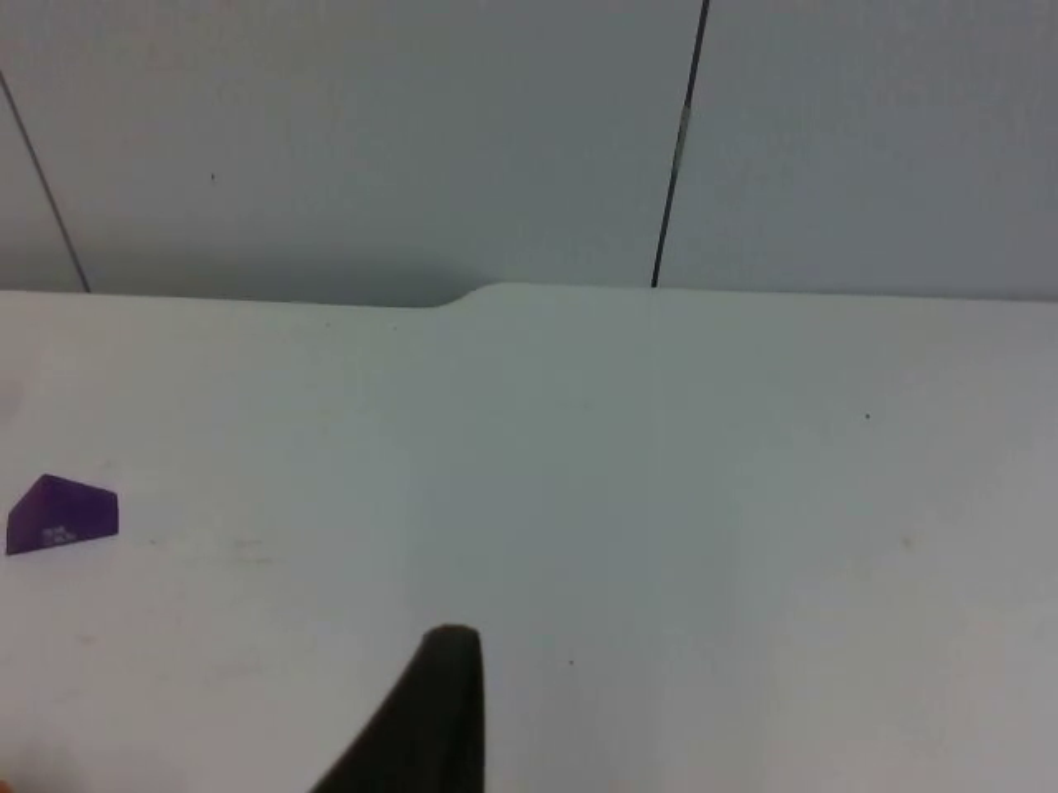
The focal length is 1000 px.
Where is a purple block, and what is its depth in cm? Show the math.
Location: (60, 511)
Edges: (52, 476), (65, 545)
Apparent size = √((65 − 52)² + (545 − 476)²) = 70 px
Actual size ≈ 3.9 cm
Depth = focal length × actual size / apparent size = 1000 × 3.9 / 70 = 55.7 cm
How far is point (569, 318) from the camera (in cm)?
70.5
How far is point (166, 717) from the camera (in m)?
0.505
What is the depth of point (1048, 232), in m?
0.676
